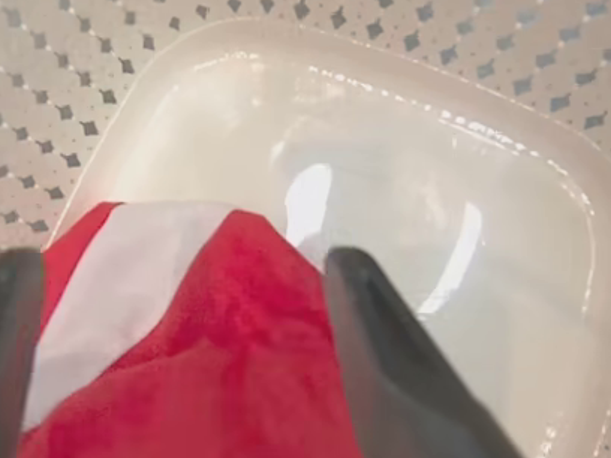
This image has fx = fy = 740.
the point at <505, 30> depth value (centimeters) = 20.9
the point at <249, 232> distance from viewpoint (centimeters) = 21.2
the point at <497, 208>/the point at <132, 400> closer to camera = point at <132, 400>
